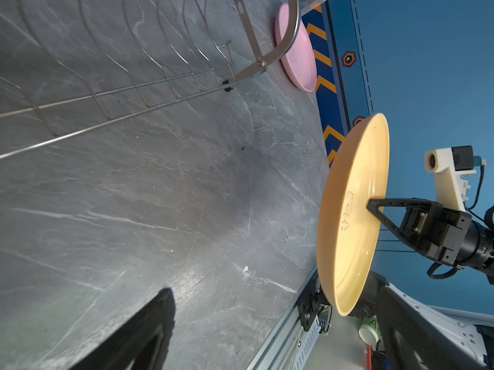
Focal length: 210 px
Quick one: fingertip distance to the pale yellow plate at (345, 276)? Round it. -> About 19 centimetres.
Along the tool's up/down axis, how far is the dish rack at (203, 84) from the gripper's pointing line? Round it. -> 7 centimetres up.
does the gripper need to shift left to line up with the dish rack -> Yes.
